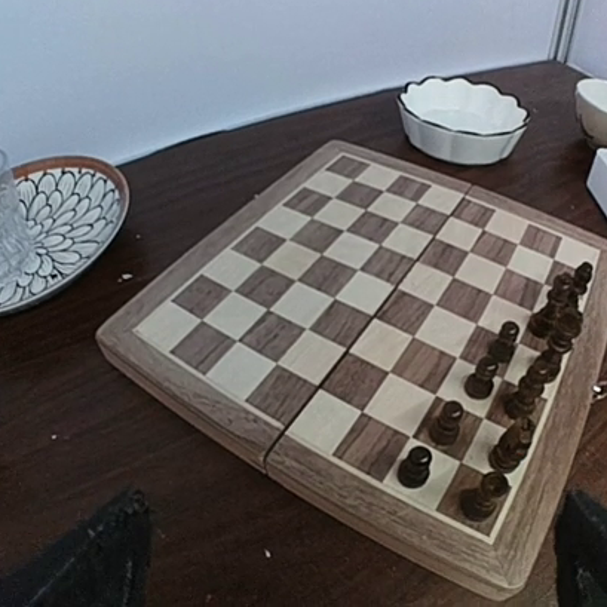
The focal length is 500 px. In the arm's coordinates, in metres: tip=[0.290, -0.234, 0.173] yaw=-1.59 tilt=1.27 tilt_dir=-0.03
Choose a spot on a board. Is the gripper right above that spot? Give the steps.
Board: at (312, 333)
Where the gripper would land: below the picture
Error right in the picture ≈ -0.022 m
Error up in the picture ≈ 0.164 m
Picture right, in the arm's axes = (cos(yaw), sin(yaw)) = (cos(-1.59), sin(-1.59)) = (-0.019, -1.000)
Picture up, in the arm's axes = (-sin(yaw), cos(yaw)) = (1.000, -0.019)
Move = error right * picture right + error up * picture up = -0.022 * (-0.019, -1.000) + 0.164 * (1.000, -0.019) = (0.164, 0.019) m
New position = tip + move = (0.290, -0.234) + (0.164, 0.019) = (0.454, -0.215) m
Length of the move = sqrt(0.164^2 + 0.019^2) = 0.165 m
Lined up (within 0.02 m)? 0.165 >= 0.02, so no
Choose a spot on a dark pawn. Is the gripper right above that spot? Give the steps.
Dark pawn: at (414, 466)
Where the gripper would land: below the picture
Error right in the picture ≈ 0.032 m
Error up in the picture ≈ 0.069 m
Picture right, in the arm's axes = (cos(yaw), sin(yaw)) = (cos(-1.59), sin(-1.59)) = (-0.019, -1.000)
Picture up, in the arm's axes = (-sin(yaw), cos(yaw)) = (1.000, -0.019)
Move = error right * picture right + error up * picture up = 0.032 * (-0.019, -1.000) + 0.069 * (1.000, -0.019) = (0.068, -0.033) m
New position = tip + move = (0.290, -0.234) + (0.068, -0.033) = (0.358, -0.267) m
Length of the move = sqrt(0.068^2 + (-0.033)^2) = 0.076 m
Lined up (within 0.02 m)? 0.076 >= 0.02, so no
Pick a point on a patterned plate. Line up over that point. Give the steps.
Patterned plate: at (74, 198)
Where the gripper would land: below the picture
Error right in the picture ≈ -0.257 m
Error up in the picture ≈ 0.316 m
Picture right, in the arm's axes = (cos(yaw), sin(yaw)) = (cos(-1.59), sin(-1.59)) = (-0.019, -1.000)
Picture up, in the arm's axes = (-sin(yaw), cos(yaw)) = (1.000, -0.019)
Move = error right * picture right + error up * picture up = -0.257 * (-0.019, -1.000) + 0.316 * (1.000, -0.019) = (0.321, 0.251) m
New position = tip + move = (0.290, -0.234) + (0.321, 0.251) = (0.611, 0.017) m
Length of the move = sqrt(0.321^2 + 0.251^2) = 0.407 m
Lined up to begin with (within 0.02 m)? 0.407 >= 0.02, so no
